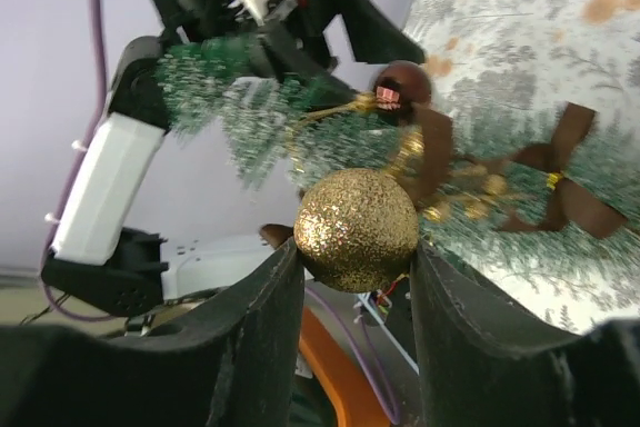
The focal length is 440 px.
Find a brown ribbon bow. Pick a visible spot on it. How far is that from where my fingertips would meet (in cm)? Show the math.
Where the fingertips would meet: pixel (354, 249), depth ~ 14.9 cm
Brown ribbon bow: pixel (571, 204), depth ~ 26.9 cm
Ahead = object depth - fingertip depth = 26.9 - 14.9 = 12.0 cm
Right of the fingertips ~ 13.3 cm
Down from the fingertips ~ -1.2 cm
Distance = sqrt(ahead**2 + right**2 + down**2) = sqrt(12.0**2 + 13.3**2 + (-1.2)**2) = 18.0 cm
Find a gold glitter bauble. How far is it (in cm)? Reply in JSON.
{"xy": [357, 231], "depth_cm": 11.7}
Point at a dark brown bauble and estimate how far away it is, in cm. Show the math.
Location: (401, 87)
Edges: (381, 112), (423, 70)
Apparent span = sqrt((423 - 381)**2 + (112 - 70)**2) = 59 px
Physical span ~ 3.5 cm
Depth = focal length * physical span / apparent span = 440 * 3.5 / 59 = 26.1 cm
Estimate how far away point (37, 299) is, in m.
0.773
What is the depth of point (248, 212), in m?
0.902
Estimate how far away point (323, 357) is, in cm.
64.8
